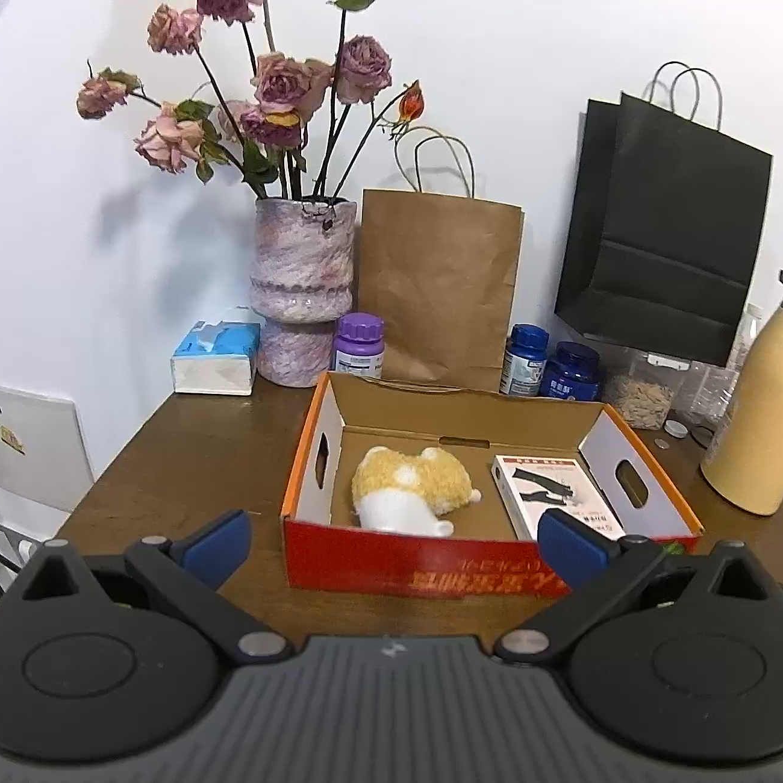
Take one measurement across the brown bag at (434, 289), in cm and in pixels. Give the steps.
Real size ≈ 20.1 cm
Edges: (357, 281), (512, 297)
Size in the image = √((512 - 357)² + (297 - 281)²) = 156 px
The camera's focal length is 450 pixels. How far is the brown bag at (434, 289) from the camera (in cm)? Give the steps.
Distance from the camera = focal length · real size / size in the image = 450 · 20.1 / 156 = 58.0 cm
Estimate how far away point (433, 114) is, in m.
0.505
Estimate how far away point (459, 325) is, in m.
0.559
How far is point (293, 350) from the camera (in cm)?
55.0
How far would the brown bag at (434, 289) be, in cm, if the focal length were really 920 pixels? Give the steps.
Distance from the camera = focal length · real size / size in the image = 920 · 20.1 / 156 = 118.5 cm
